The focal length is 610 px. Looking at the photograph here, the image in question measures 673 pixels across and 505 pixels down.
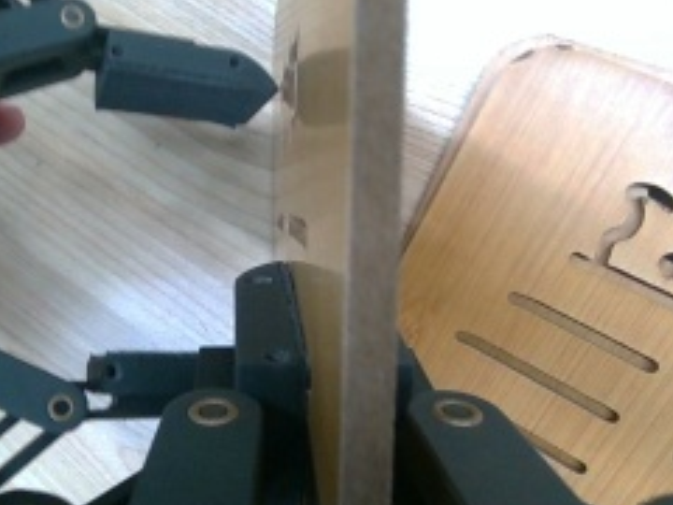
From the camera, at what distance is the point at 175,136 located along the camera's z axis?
19.4 centimetres

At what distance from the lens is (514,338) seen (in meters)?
0.160

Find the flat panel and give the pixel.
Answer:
(635, 363)

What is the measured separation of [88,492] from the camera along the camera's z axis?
0.215 meters

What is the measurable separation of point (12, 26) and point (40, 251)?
0.379ft

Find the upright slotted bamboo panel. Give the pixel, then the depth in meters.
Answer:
(340, 152), 0.063 meters

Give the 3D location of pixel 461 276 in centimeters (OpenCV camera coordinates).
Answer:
(3.1, 0.6, 16.3)

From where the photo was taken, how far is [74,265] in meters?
0.209

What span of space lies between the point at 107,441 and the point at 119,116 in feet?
0.380

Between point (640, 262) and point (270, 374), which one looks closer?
point (270, 374)

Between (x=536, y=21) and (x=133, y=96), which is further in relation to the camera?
(x=536, y=21)

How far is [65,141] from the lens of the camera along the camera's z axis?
0.679 feet

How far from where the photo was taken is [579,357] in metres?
0.156

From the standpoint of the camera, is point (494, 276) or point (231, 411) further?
point (494, 276)

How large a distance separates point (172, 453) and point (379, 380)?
24 millimetres

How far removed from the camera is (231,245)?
0.622ft

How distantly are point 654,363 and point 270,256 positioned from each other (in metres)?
0.103

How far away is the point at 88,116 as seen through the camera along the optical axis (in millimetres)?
204

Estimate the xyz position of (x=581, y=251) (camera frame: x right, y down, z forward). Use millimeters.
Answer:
(57, 0, 155)
